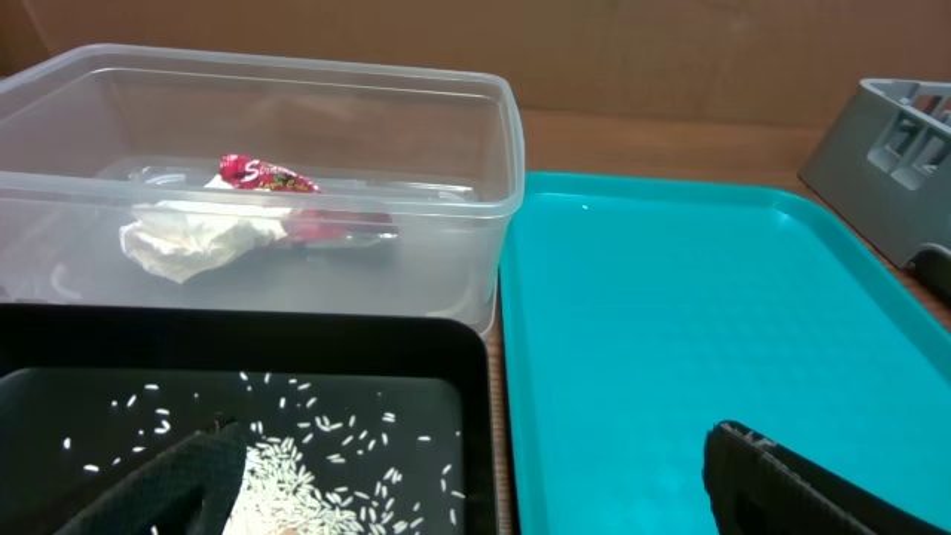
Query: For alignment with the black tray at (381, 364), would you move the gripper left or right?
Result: left
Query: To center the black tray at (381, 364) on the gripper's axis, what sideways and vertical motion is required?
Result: 0.053 m to the left, 0.094 m down
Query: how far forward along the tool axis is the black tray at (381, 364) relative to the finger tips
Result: 0.147 m
